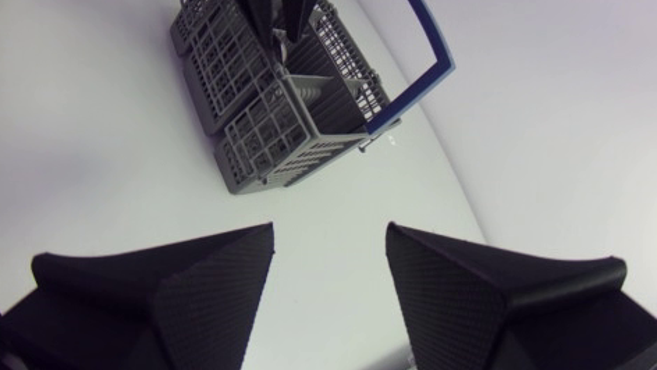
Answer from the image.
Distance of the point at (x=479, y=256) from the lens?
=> About 7.2 centimeters.
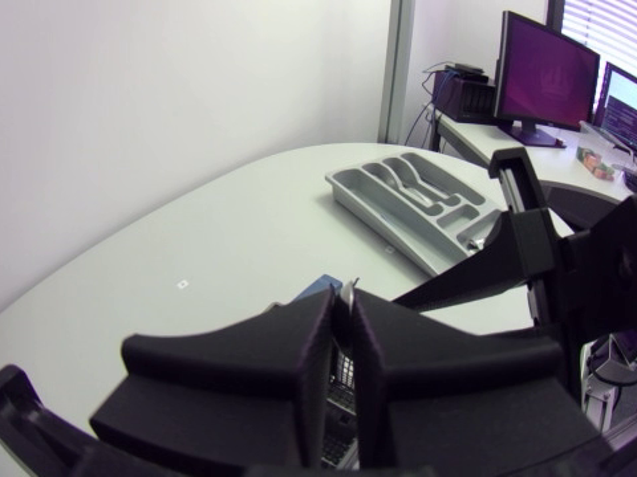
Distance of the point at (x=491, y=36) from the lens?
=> About 137.8 centimeters.
